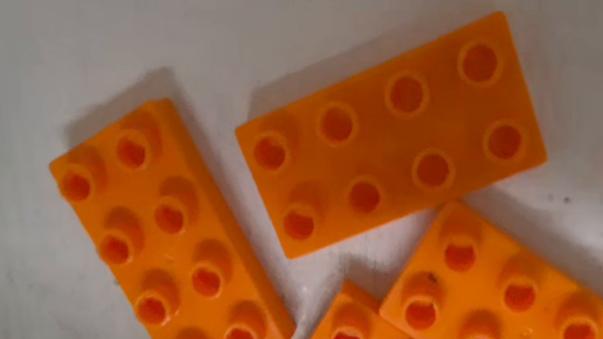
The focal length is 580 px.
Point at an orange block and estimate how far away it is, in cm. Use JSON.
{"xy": [409, 135], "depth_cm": 13.1}
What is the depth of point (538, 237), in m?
0.146
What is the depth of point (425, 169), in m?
0.133
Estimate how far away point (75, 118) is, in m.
0.151
